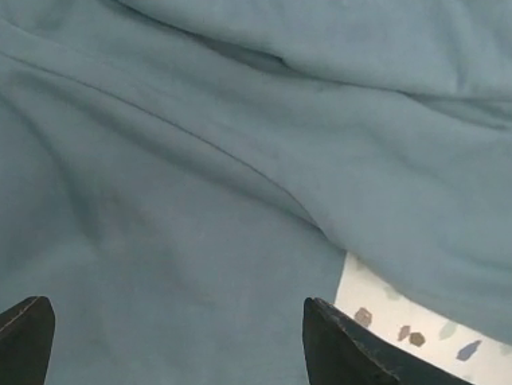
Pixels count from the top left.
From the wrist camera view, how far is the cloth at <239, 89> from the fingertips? Close to 11.8 cm.
